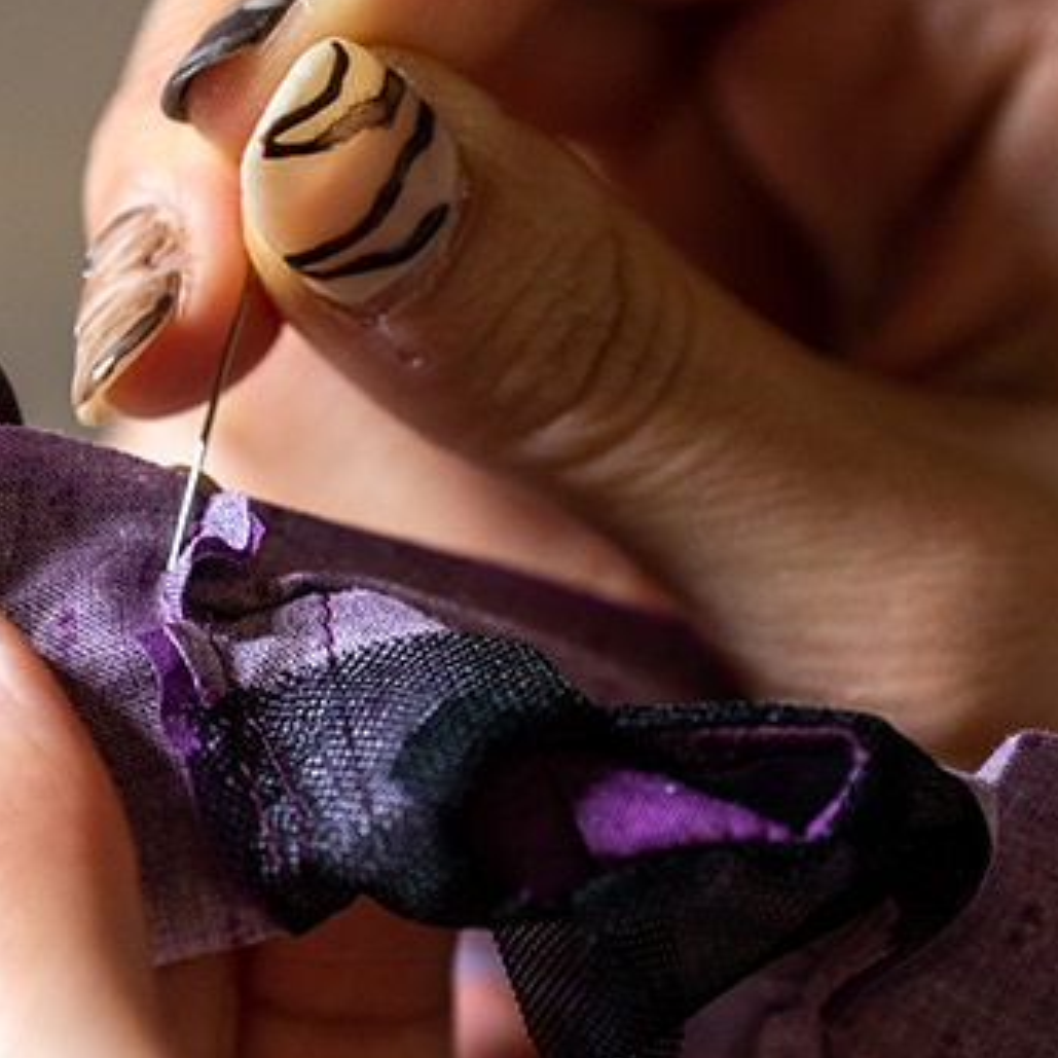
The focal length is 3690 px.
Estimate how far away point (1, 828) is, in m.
0.218
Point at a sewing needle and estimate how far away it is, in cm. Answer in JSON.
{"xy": [208, 430], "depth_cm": 24.9}
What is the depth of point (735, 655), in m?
0.280
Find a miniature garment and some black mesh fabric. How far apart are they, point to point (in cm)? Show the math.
Miniature garment: pixel (621, 902), depth: about 22.8 cm
Black mesh fabric: pixel (538, 852), depth: about 22.9 cm
Difference across the image: about 0.6 cm
Depth difference = 22.9 - 22.8 = 0.1 cm
Total distance = sqrt(difference across the image^2 + depth difference^2) = sqrt(0.6^2 + 0.1^2) = 0.6 cm
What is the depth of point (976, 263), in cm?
31.4
